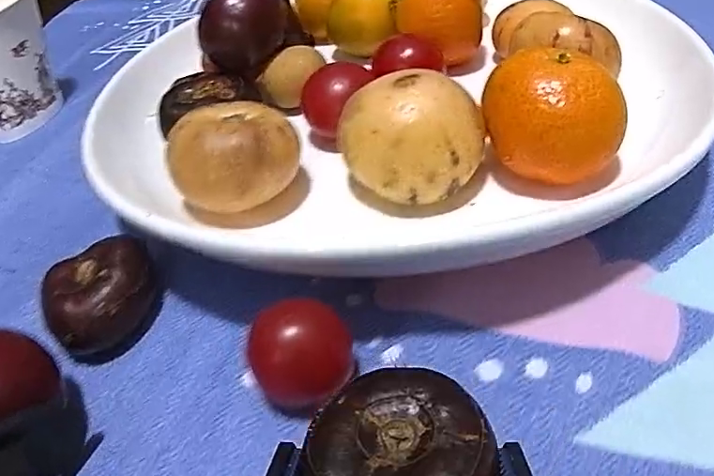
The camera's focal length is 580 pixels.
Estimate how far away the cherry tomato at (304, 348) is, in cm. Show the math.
Real size ≈ 2.5 cm
Edges: (255, 377), (345, 325)
Size in the image = √((345 - 255)² + (377 - 325)²) = 104 px
Distance = focal length × real size / size in the image = 580 × 2.5 / 104 = 13.9 cm
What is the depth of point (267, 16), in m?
0.207
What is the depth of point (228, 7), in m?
0.203
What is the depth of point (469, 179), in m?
0.188
